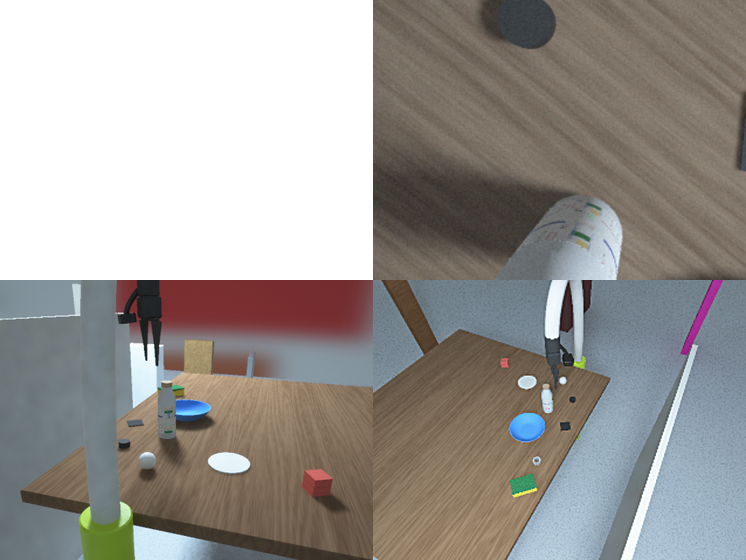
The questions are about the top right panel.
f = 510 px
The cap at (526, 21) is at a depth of 11.6 inches.
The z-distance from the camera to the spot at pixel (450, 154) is 12.9 inches.
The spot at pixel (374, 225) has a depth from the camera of 13.4 inches.
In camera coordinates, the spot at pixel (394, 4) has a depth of 12.8 inches.
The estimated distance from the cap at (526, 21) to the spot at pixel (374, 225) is 6.5 inches.
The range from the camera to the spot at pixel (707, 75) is 11.7 inches.
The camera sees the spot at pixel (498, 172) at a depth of 12.8 inches.
